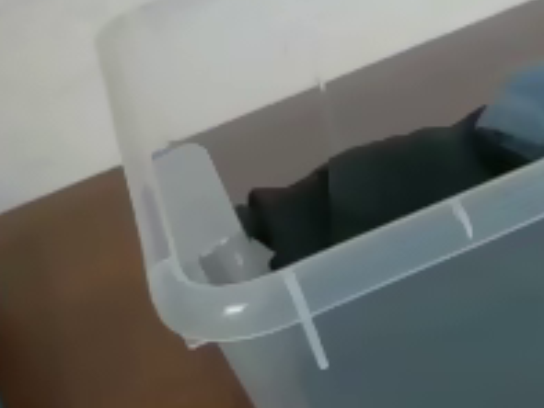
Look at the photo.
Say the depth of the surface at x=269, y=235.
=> 39.7cm.
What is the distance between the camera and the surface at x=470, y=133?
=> 41.5cm.
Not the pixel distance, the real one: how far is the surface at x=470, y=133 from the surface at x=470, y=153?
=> 1.3cm.
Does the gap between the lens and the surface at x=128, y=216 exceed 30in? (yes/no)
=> No.
